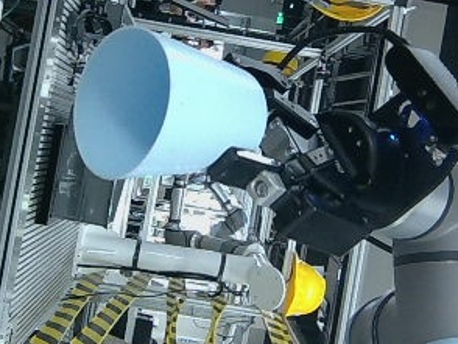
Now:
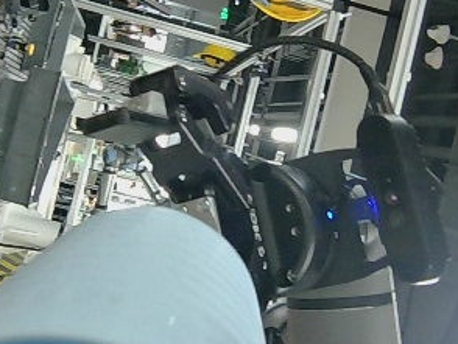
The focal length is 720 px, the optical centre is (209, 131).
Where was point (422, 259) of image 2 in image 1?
moved
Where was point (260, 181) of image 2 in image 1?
moved
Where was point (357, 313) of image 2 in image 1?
moved
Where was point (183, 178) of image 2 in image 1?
moved
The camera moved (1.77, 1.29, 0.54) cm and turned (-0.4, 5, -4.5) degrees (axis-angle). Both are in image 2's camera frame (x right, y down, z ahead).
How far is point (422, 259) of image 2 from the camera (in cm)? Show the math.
Same point in image 1: it moved, so can't triangulate
Estimated depth ≈ 42.8 cm
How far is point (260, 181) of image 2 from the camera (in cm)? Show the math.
Same point in image 1: it moved, so can't triangulate
Estimated depth ≈ 38.5 cm
